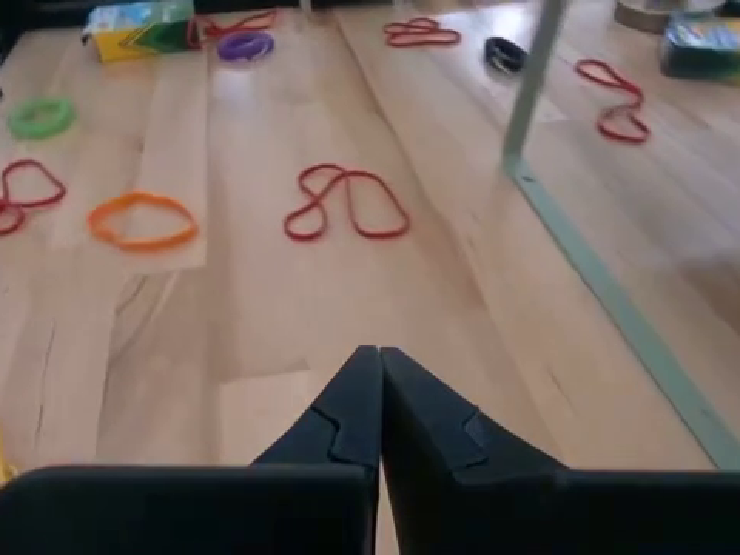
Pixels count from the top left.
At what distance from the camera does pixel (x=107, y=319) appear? 24.2 cm
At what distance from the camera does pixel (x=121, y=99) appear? 40.5 cm
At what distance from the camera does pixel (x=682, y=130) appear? 38.2 cm
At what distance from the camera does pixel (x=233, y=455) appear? 19.6 cm
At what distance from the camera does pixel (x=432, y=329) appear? 24.4 cm
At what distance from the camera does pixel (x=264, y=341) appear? 23.6 cm
